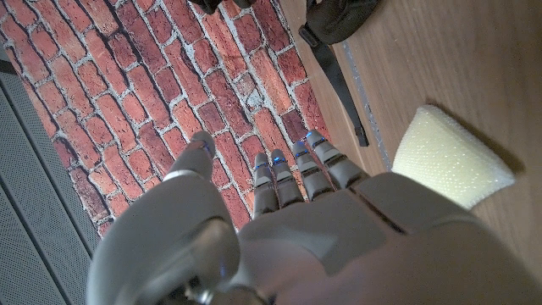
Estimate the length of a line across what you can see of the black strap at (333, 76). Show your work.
True size ≈ 18.9 cm
Edge pixels: (305, 23), (366, 135)
Apparent size = √((366 - 305)² + (135 - 23)²) = 128 px
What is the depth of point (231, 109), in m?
0.57
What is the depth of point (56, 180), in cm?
119.3
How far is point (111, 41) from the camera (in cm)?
56.1
